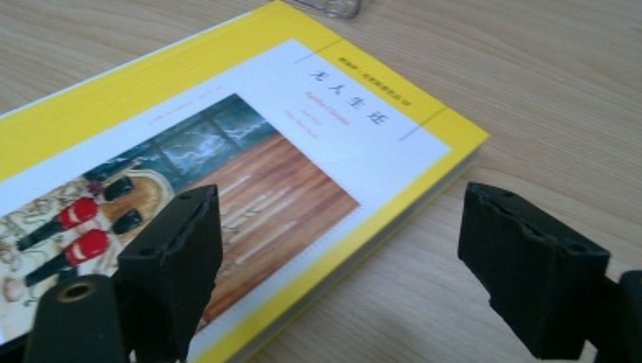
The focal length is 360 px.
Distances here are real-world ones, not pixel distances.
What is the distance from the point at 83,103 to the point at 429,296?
6.73 inches

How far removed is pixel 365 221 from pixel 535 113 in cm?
12.5

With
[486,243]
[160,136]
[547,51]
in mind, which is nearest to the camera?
[486,243]

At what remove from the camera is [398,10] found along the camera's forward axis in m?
0.24

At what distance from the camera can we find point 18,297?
110 mm

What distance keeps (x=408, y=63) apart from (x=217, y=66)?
0.351ft

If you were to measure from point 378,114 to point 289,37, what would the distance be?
71 millimetres

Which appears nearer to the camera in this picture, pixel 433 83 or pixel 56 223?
pixel 56 223

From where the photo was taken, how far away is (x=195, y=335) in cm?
10.4

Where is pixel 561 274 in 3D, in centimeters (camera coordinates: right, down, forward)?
(4.3, 1.6, 6.4)

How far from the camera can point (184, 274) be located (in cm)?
6.8

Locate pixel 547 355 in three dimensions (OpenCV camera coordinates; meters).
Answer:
(0.043, 0.033, 0.069)

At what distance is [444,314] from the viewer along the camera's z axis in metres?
0.13

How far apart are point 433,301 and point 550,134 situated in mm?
113

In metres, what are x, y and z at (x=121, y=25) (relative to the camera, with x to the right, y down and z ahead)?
(-0.123, -0.096, 0.215)

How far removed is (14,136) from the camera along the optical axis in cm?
14.9

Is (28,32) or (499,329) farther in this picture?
(28,32)

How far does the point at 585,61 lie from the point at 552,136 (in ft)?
0.23

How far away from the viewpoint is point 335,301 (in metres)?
0.13

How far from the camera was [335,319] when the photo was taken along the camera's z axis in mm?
128

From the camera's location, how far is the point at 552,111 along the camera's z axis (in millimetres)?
192

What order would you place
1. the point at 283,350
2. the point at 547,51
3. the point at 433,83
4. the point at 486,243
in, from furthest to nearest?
the point at 547,51 → the point at 433,83 → the point at 283,350 → the point at 486,243

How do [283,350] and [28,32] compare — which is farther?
[28,32]
